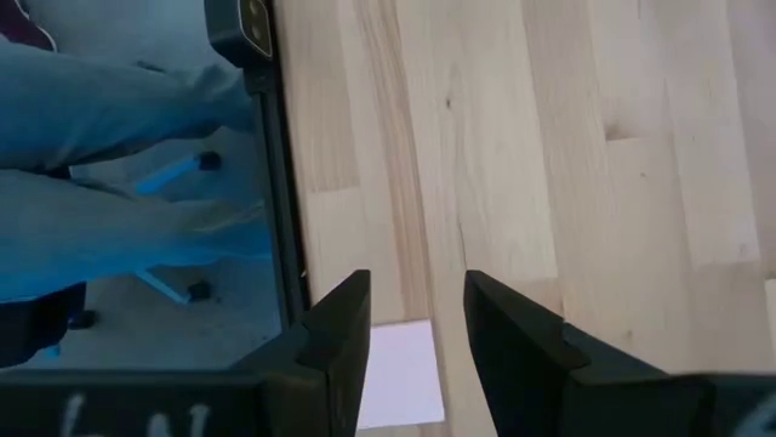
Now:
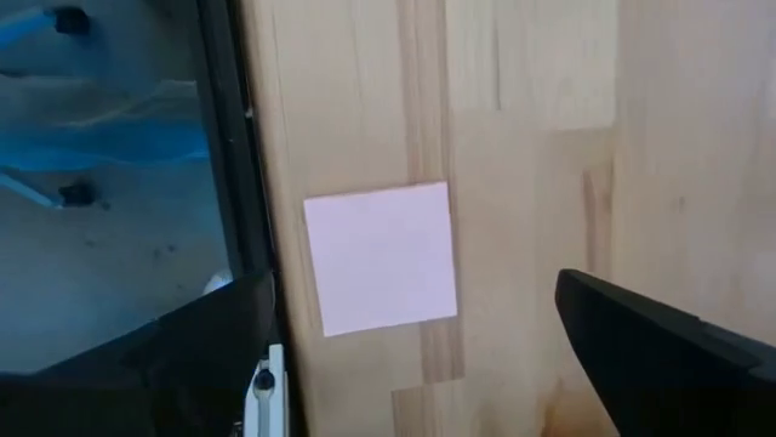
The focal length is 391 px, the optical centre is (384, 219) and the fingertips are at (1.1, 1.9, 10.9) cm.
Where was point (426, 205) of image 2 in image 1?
[416, 336]
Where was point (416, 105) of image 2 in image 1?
[407, 267]
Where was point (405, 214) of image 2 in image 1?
[402, 342]
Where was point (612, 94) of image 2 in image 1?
[554, 255]
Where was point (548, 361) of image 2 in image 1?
out of view
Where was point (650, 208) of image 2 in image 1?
[602, 338]
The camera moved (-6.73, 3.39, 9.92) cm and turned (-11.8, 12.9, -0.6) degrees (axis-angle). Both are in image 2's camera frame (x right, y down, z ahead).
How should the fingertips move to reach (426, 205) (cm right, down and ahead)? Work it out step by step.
Same point in image 1: (416, 336)
Lens distortion: small
With the camera's turn undone = (416, 336) rotated by (11.8, -12.9, 0.6) degrees = (327, 252)
Parallax in x = 327 − 426 = -99 px
Pixels from centre = 327 − 384 = -57 px
Depth = (focal length × move right − pixels from centre × move ahead) ÷ parallax = (391 × (-6.73) − (-57) × 9.92) ÷ (-99) = (-2631.43 − (-565.44)) ÷ (-99) = -2065.99 ÷ (-99) = 20.9 cm
Right of the camera = (x − centre x) × depth ÷ focal length = (426 − 384) × 20.9 ÷ 391 = 2.2 cm
Down from the camera = (y − centre y) × depth ÷ focal length = (205 − 219) × 20.9 ÷ 391 = -0.7 cm
From the fingertips = (right, down, depth) − fingertips = (2.2, -0.7, 20.9) − (1.1, 1.9, 10.9) = (1.1, -2.6, 10.0) cm
If I closed now, would that point be between the fingertips? no
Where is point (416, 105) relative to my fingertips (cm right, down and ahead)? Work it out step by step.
Same point in image 1: (407, 267)
Lens distortion: small
With the camera's turn undone = (407, 267) rotated by (11.8, -12.9, 0.6) degrees = (318, 186)
Parallax in x = 318 − 416 = -98 px
Pixels from centre = 318 − 384 = -66 px
Depth = (focal length × move right − pixels from centre × move ahead) ÷ parallax = (391 × (-6.73) − (-66) × 9.92) ÷ (-98) = (-2631.43 − (-654.72)) ÷ (-98) = -1976.71 ÷ (-98) = 20.2 cm
Right of the camera = (x − centre x) × depth ÷ focal length = (416 − 384) × 20.2 ÷ 391 = 1.7 cm
Down from the camera = (y − centre y) × depth ÷ focal length = (105 − 219) × 20.2 ÷ 391 = -5.9 cm
From the fingertips = (right, down, depth) − fingertips = (1.7, -5.9, 20.2) − (1.1, 1.9, 10.9) = (0.6, -7.8, 9.3) cm
If I closed now, would that point be between the fingertips? no
